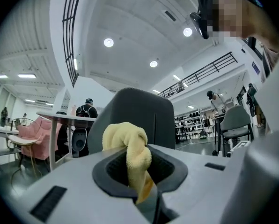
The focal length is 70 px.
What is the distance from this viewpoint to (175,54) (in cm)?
412.2

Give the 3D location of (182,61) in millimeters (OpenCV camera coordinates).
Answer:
(3207, -3721, 4078)

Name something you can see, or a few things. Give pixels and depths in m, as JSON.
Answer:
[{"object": "bunched yellow cloth", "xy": [130, 144], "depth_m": 0.101}]

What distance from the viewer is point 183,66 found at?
164.62 inches

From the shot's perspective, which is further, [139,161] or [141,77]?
[141,77]

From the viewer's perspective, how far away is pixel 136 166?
0.316 feet

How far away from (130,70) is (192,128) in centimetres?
671.9

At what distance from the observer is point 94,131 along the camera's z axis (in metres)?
0.209

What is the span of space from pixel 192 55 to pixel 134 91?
6.132m

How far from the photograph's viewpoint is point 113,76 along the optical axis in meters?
6.452

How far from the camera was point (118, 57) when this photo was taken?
4457 mm

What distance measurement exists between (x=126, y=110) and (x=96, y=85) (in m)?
4.298

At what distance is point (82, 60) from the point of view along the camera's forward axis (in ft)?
10.428

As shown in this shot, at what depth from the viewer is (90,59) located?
3952 millimetres

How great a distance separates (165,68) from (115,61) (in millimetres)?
4254

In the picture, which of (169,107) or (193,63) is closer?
(169,107)

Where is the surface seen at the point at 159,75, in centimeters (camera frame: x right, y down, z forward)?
(195.9, -345.4, 620.8)
